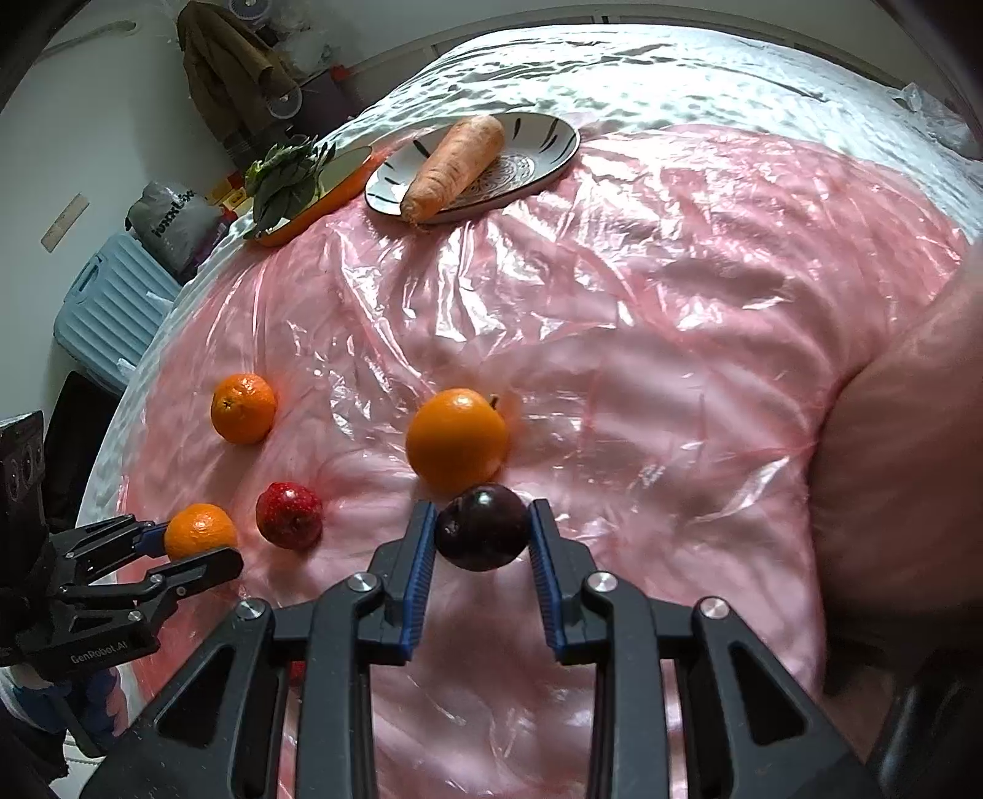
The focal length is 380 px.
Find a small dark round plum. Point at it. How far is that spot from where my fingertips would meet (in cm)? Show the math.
Where the fingertips would meet: at (484, 516), depth ≈ 12.9 cm
Small dark round plum: at (483, 531), depth ≈ 10.0 cm
Ahead = object depth − fingertip depth = 10.0 − 12.9 = -2.9 cm
Right of the fingertips ≈ -0.1 cm
Down from the fingertips ≈ -0.4 cm
Straight-line distance = √(ahead² + right² + down²) = √((-2.9)² + (-0.1)² + (-0.4)²) = 2.9 cm
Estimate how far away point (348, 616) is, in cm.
6.5
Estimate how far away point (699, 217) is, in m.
0.168
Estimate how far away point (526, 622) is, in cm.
11.8
